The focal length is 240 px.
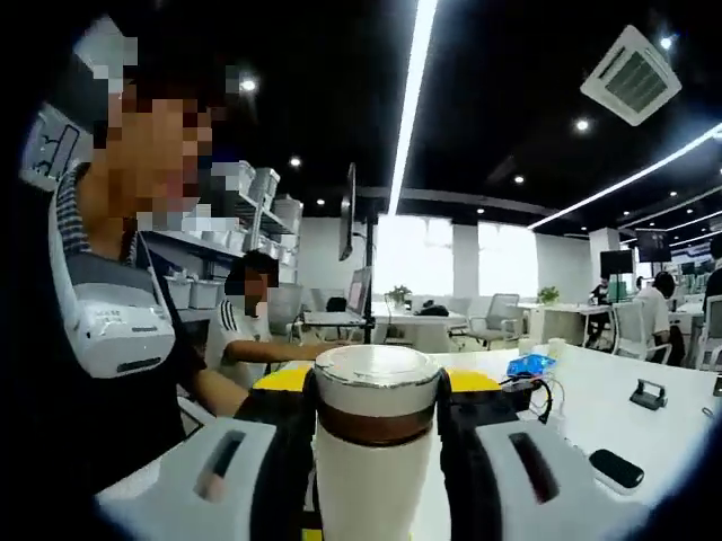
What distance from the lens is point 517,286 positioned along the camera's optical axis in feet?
14.614

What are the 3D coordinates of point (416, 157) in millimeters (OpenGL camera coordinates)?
(652, 1574, -3160)

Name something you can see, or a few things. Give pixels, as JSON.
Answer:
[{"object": "cup lid", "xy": [377, 378]}]

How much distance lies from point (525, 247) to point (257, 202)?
5283 mm

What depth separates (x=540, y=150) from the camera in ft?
7.803

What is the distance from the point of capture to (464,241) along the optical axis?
475.7 centimetres

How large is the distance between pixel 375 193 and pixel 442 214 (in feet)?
5.605

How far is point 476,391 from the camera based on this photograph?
0.078m

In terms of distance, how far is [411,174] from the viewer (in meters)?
3.631

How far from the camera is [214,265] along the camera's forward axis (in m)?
1.913

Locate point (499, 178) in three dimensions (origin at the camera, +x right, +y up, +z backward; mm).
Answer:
(2101, 1439, -3343)

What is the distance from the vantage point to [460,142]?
8.817 feet

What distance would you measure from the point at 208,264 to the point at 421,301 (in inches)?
88.19

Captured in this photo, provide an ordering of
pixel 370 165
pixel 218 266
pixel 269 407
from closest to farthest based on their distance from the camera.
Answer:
pixel 269 407
pixel 218 266
pixel 370 165

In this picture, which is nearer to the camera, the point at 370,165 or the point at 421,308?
the point at 421,308

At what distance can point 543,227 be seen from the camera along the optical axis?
463.7 centimetres

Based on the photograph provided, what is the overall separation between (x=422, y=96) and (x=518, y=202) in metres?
3.037

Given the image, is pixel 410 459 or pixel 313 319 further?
pixel 313 319
